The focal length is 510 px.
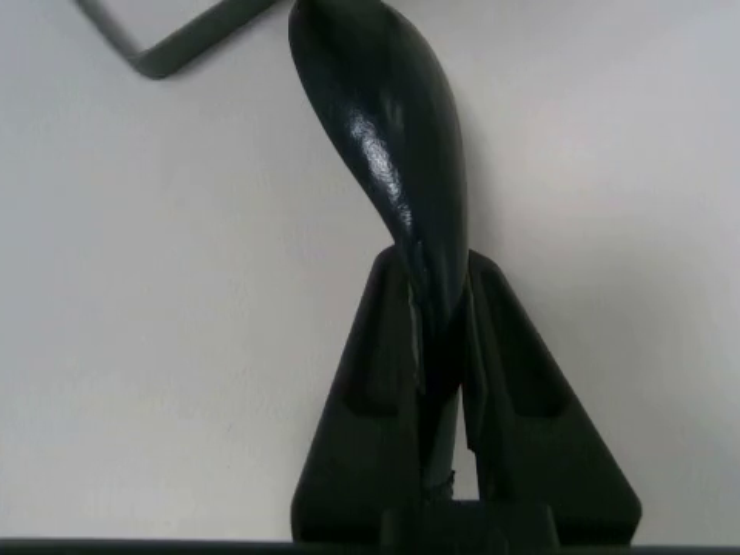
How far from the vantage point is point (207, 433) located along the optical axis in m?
0.160

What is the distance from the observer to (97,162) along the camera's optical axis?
16.5cm

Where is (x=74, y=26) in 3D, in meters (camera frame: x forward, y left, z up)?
(0.169, 0.097, 0.082)

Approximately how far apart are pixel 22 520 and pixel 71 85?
134 millimetres

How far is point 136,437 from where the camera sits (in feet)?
0.518

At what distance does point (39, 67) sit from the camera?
0.166 metres

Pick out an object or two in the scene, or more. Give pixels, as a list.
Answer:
- spoon (386, 139)

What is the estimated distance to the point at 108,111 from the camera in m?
0.166

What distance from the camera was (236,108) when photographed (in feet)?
0.554

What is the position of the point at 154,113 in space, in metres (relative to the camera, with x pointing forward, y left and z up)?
(0.167, 0.070, 0.054)

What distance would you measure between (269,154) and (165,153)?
0.033 meters

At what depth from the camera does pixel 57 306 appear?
160 mm

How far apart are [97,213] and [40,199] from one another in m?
0.018

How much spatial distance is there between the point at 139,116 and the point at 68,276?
0.056 metres

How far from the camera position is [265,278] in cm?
16.6
